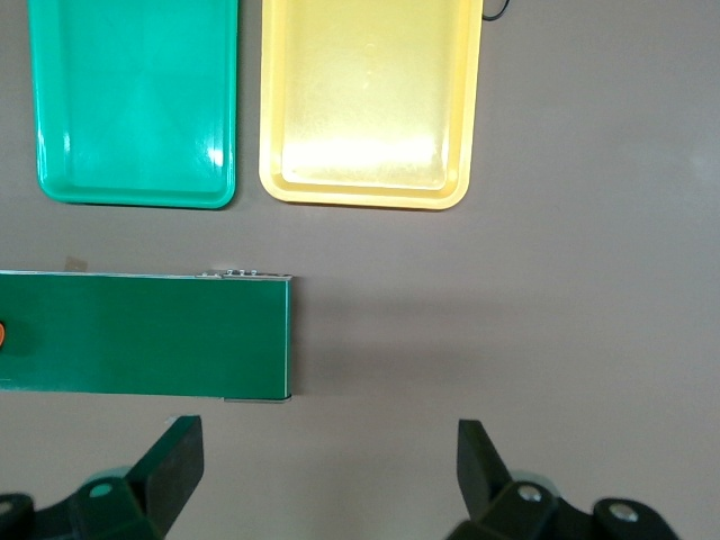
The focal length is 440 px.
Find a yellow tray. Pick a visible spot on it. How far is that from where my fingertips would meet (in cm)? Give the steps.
Where the fingertips would meet: at (334, 430), depth ≈ 16.4 cm
Yellow tray: at (371, 79), depth ≈ 55.6 cm
Ahead = object depth − fingertip depth = 55.6 − 16.4 = 39.2 cm
Right of the fingertips ≈ 2.2 cm
Down from the fingertips ≈ -30.7 cm
Total distance = √(ahead² + right² + down²) = √(39.2² + 2.2² + (-30.7)²) = 49.8 cm
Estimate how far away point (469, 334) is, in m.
0.600
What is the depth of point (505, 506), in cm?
10.0
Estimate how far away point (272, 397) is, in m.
0.543
